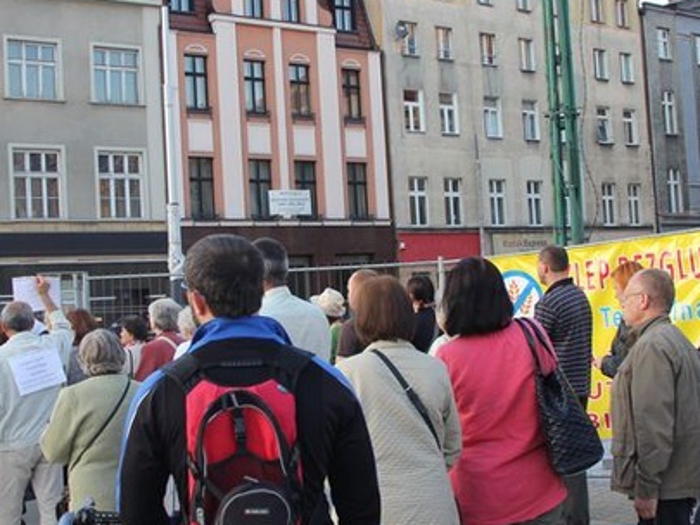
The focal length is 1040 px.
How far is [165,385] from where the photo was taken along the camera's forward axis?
2.79 m

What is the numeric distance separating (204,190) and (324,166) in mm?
4380

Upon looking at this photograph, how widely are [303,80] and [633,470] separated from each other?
3114 centimetres

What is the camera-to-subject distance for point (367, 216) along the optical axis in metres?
35.3

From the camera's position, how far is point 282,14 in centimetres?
3460

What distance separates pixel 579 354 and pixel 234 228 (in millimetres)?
26355

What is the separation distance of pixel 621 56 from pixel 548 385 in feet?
135

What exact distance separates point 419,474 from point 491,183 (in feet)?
117

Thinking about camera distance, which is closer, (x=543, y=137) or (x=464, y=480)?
(x=464, y=480)

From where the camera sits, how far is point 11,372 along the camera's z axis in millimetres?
6901

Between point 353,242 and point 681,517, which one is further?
point 353,242

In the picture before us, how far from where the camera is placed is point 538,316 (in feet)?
22.4

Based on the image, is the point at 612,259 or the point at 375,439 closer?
the point at 375,439

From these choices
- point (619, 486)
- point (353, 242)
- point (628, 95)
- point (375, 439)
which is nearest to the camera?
point (375, 439)

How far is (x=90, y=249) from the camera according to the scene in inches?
1172

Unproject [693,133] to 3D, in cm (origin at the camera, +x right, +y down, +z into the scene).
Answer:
(1463, -546, 4451)

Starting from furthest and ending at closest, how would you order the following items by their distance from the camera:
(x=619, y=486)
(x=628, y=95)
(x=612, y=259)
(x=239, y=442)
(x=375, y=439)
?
(x=628, y=95) > (x=612, y=259) > (x=619, y=486) > (x=375, y=439) > (x=239, y=442)

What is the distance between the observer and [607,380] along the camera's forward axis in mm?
9250

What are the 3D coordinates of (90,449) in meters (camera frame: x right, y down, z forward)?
(-1.34, 0.97, 5.31)

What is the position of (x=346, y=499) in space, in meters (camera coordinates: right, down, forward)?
(-0.01, 0.67, 2.89)

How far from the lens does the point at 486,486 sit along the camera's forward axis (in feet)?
13.8

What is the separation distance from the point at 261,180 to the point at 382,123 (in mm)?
5171

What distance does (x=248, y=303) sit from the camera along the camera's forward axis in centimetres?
289
